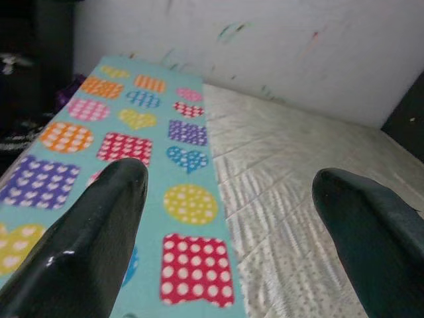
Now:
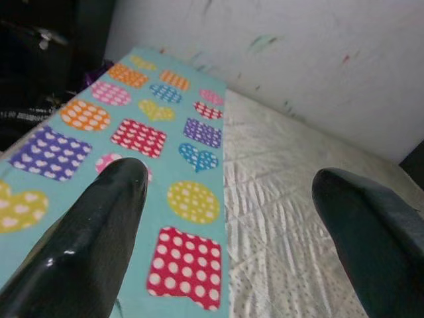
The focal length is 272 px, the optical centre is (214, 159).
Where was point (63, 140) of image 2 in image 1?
[50, 167]
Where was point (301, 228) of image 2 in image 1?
[298, 210]
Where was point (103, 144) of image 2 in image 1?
[90, 163]
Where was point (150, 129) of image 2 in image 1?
[134, 139]
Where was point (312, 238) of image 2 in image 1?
[311, 218]
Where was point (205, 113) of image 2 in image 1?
[186, 112]
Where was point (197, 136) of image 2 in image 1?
[182, 137]
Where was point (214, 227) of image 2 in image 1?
[216, 225]
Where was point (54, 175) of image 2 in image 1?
[47, 204]
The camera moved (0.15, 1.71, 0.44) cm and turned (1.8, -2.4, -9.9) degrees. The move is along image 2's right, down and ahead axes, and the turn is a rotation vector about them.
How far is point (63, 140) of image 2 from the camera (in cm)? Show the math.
Match in image 1: (50, 167)
Lens distortion: small
Without the rotation = (50, 167) rotated by (-1.8, 2.4, 9.9) degrees = (65, 149)
Parallax in y = 149 − 140 = 9 px, too small to triangulate
Depth ≈ 61.0 cm
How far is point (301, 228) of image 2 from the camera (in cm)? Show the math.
Match in image 1: (298, 210)
Lens distortion: small
Without the rotation = (298, 210) rotated by (-1.8, 2.4, 9.9) degrees = (300, 235)
Parallax in y = 235 − 228 = 7 px, too small to triangulate
Depth ≈ 73.1 cm
